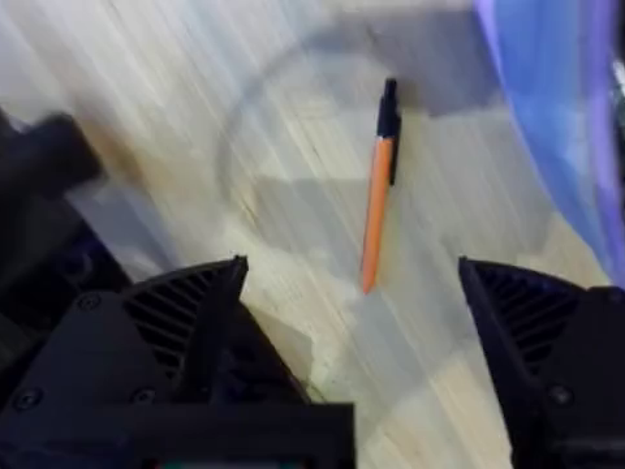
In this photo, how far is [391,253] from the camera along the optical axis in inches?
12.83

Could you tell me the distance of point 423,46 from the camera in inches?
10.45

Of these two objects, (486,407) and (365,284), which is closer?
(365,284)

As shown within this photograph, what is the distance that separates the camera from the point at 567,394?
0.358 ft

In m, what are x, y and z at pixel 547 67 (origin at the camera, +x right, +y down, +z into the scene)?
(0.100, -0.071, 0.194)

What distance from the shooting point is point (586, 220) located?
0.211m

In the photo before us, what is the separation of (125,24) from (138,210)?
12.2 cm

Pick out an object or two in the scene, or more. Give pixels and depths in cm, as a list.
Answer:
- pen (378, 196): 30.1 cm

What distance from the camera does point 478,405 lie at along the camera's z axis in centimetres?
37.5

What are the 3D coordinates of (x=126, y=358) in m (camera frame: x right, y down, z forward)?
(-0.047, 0.032, 0.125)

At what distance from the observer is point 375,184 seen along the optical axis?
0.299 metres

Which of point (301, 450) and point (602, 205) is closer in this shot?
point (301, 450)

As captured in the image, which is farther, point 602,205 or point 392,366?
point 392,366

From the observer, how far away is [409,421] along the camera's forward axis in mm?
395

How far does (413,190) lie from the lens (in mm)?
303

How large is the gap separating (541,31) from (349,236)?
0.570ft

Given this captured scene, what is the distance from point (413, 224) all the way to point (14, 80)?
27.4cm

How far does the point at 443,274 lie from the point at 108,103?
248 millimetres
